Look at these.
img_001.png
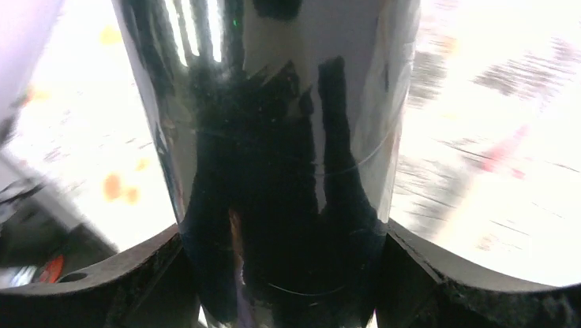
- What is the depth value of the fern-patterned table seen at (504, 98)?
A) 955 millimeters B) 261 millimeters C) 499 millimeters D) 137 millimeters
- B
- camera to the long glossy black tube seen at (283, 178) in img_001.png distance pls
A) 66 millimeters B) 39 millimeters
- A
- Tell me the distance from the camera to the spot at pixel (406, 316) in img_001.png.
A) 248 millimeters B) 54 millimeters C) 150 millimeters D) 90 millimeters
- D
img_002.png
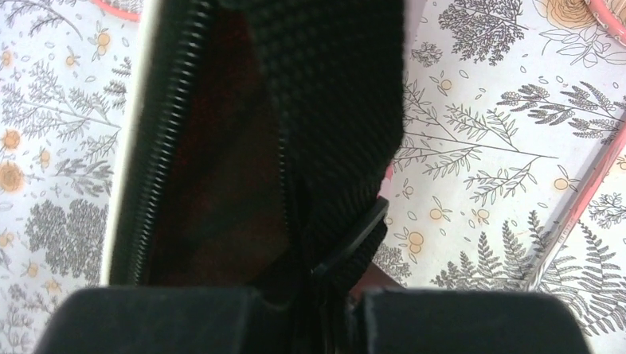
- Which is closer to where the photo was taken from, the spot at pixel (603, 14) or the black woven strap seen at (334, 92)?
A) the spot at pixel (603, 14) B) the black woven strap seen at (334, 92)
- B
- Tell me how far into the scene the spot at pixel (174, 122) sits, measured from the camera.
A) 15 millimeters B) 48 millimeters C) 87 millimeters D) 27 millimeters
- C
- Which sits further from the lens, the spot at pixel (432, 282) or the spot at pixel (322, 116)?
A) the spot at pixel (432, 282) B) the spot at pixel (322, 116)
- A
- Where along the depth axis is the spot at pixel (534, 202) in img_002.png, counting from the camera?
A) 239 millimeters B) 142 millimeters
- A
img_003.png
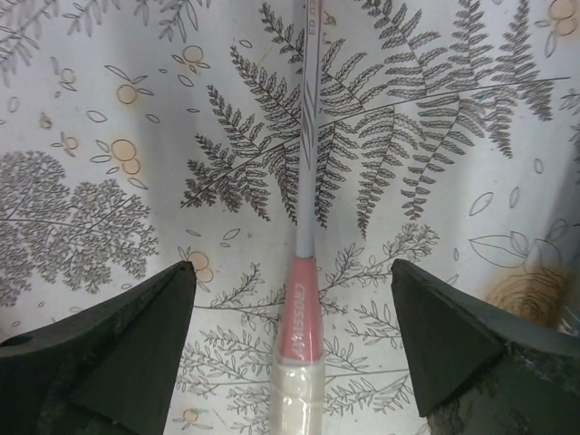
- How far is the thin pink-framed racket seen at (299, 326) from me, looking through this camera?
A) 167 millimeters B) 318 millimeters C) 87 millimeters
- A
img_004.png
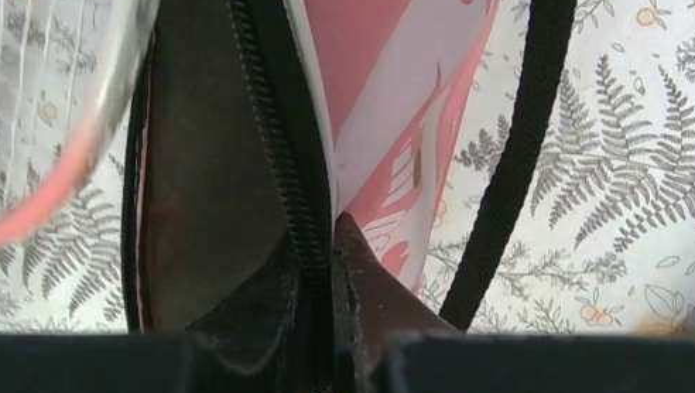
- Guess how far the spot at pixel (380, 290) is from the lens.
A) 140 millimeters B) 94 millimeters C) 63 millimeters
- B
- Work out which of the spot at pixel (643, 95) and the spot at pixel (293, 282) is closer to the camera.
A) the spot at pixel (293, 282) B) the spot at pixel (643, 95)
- A
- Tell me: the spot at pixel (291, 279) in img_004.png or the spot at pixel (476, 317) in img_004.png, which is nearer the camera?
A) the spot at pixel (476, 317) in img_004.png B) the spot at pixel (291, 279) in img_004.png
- B
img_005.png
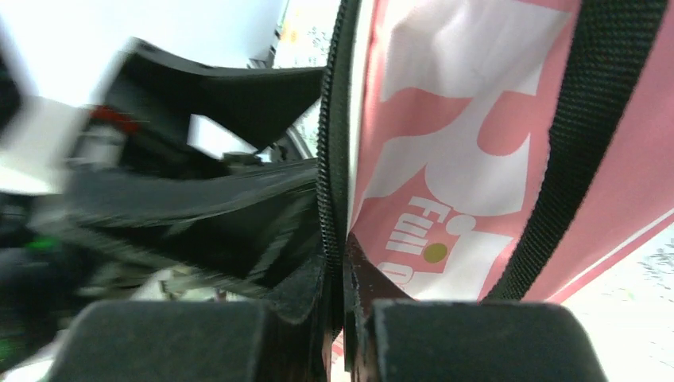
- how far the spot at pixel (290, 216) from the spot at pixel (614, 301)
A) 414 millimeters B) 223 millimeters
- B
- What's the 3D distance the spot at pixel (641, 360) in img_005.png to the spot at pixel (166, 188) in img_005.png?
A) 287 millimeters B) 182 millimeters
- A
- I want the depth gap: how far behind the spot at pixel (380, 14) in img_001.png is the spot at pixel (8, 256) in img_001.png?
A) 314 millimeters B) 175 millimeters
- A
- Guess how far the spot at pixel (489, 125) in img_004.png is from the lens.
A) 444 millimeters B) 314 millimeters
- B
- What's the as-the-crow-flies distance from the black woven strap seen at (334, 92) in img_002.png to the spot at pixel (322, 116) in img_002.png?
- 6 millimeters
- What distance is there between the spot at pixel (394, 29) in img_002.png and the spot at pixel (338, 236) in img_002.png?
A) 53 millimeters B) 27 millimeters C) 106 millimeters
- A
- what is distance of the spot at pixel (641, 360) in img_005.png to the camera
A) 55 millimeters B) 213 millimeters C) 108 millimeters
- B
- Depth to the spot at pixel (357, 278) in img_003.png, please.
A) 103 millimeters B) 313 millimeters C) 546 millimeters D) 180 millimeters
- D
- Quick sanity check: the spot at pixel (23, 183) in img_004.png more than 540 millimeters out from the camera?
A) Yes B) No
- B
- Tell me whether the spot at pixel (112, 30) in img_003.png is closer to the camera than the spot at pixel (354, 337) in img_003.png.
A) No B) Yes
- B
